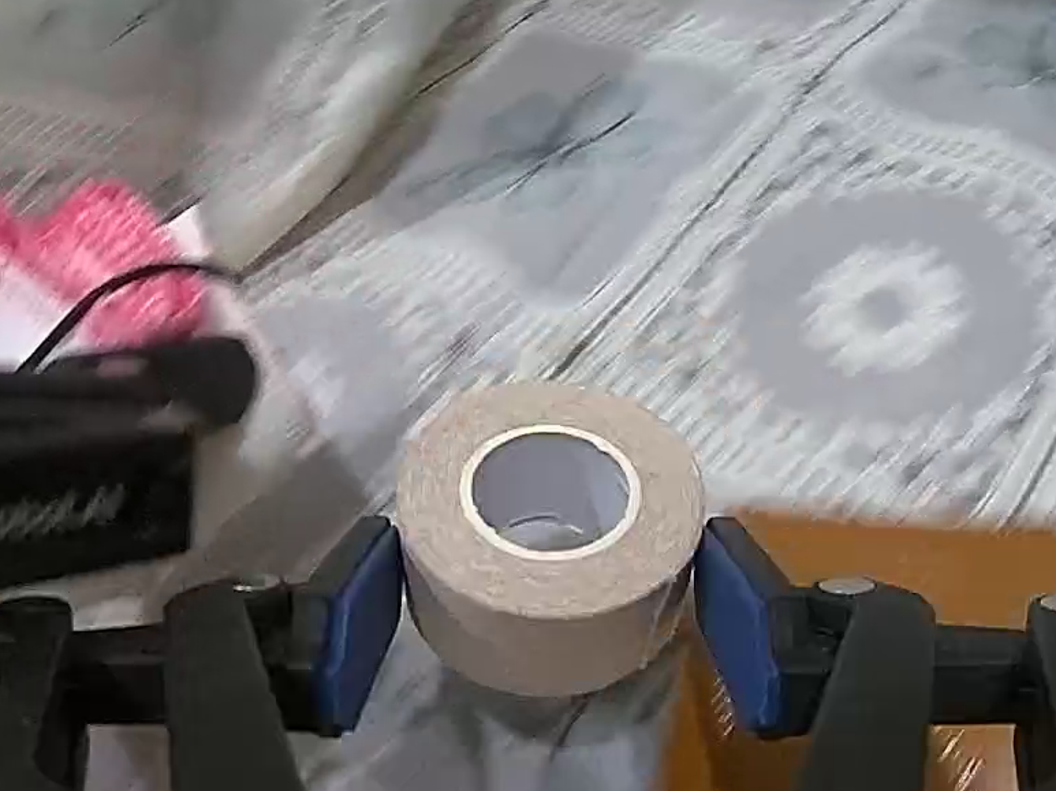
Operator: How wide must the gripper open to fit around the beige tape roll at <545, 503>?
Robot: about 37 millimeters
